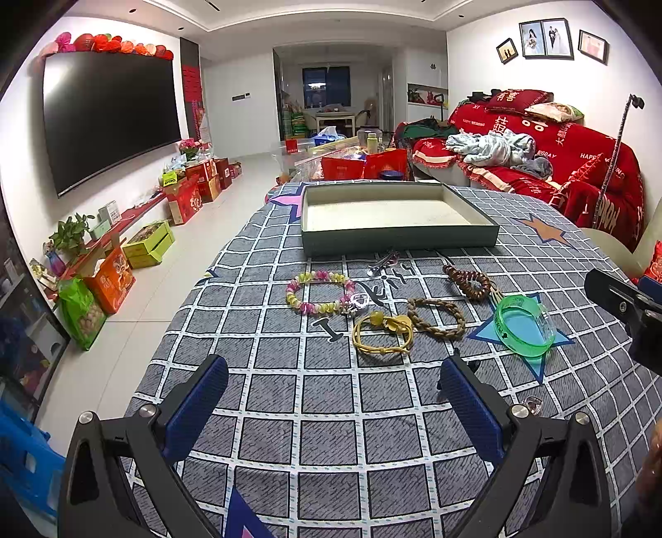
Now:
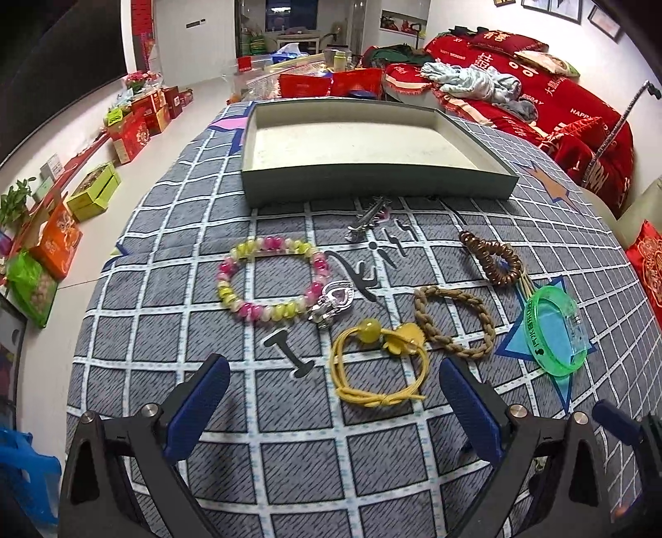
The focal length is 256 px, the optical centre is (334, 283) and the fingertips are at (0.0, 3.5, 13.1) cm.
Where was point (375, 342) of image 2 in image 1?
[381, 325]
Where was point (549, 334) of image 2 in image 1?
[518, 329]
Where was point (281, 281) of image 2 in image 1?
[325, 295]
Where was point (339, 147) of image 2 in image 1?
[368, 217]
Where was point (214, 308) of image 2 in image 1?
[283, 307]
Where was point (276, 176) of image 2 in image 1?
[323, 235]
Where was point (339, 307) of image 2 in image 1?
[360, 307]
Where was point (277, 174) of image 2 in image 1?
[324, 234]
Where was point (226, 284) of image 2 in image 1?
[292, 293]
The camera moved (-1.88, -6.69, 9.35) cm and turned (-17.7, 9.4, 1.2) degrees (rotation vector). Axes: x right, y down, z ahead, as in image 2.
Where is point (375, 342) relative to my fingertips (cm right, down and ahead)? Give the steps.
Match in image 1: (381, 325)
Lens distortion: small
Without the rotation = (381, 325) rotated by (17.7, -9.4, -1.2) degrees = (338, 245)
Disparity in y = 245 - 342 = -97 px
Pixels from centre = 245 - 283 = -38 px
Depth = (focal length * move down - pixels from centre * move ahead) / disparity = (256 * (-6.69) - (-38) * 9.35) / (-97) = (-1712.64 - (-355.3)) / (-97) = -1357.34 / (-97) = 14.0 cm
Right of the camera ~ 2.4 cm
Down from the camera ~ 3.3 cm
Offset = (right, down, depth) - fingertips = (2.4, 3.3, 14.0) - (0.0, 3.5, 13.1) = (2.4, -0.2, 0.9) cm
Between the fingers? maybe
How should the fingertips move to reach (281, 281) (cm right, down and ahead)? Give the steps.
Match in image 1: (325, 295)
Lens distortion: small
Without the rotation = (325, 295) rotated by (17.7, -9.4, -1.2) degrees = (280, 214)
Disparity in y = 214 - 281 = -67 px
Pixels from centre = 214 - 283 = -69 px
Depth = (focal length * move down - pixels from centre * move ahead) / disparity = (256 * (-6.69) - (-69) * 9.35) / (-67) = (-1712.64 - (-645.15)) / (-67) = -1067.49 / (-67) = 15.9 cm
Right of the camera = (x - centre x) * depth / focal length = (281 - 334) * 15.9 / 256 = -3.3 cm
Down from the camera = (y - centre y) * depth / focal length = (281 - 283) * 15.9 / 256 = -0.1 cm
Offset = (right, down, depth) - fingertips = (-3.3, -0.1, 15.9) - (0.0, 3.5, 13.1) = (-3.3, -3.6, 2.8) cm
Between the fingers? no
